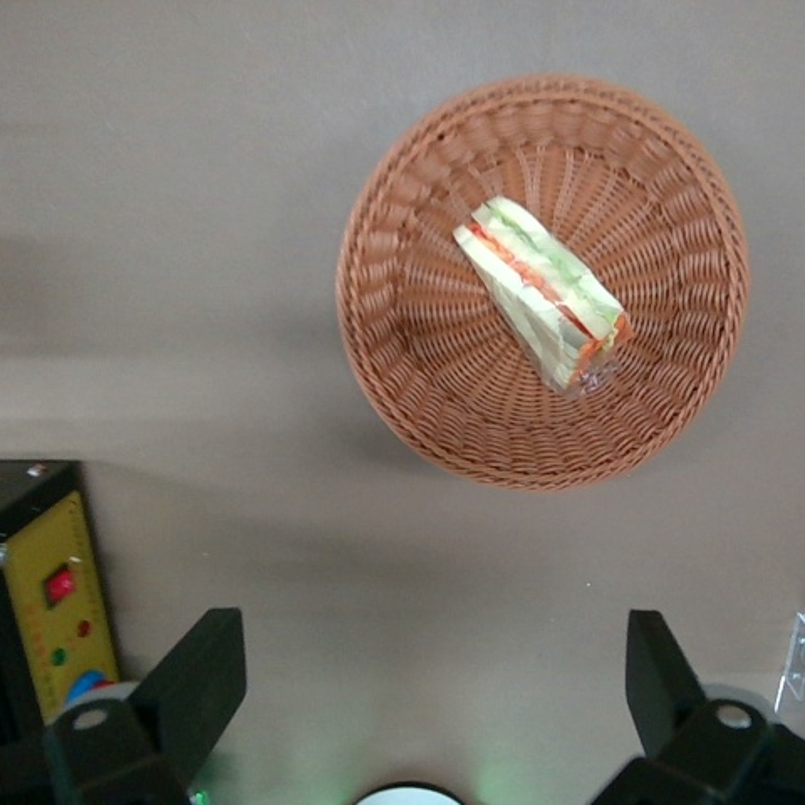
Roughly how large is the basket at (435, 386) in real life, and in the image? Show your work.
Actual span: about 29.0 cm
Edges: (413, 447), (670, 120)
Apparent span = sqrt((670 - 413)^2 + (447 - 120)^2) = 416 px
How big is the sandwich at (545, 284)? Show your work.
Actual span: about 15.9 cm
Edges: (491, 198), (603, 375)
Apparent span = sqrt((603 - 491)^2 + (375 - 198)^2) = 209 px
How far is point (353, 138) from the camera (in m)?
0.478
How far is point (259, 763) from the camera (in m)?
0.662
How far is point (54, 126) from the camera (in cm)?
47.2
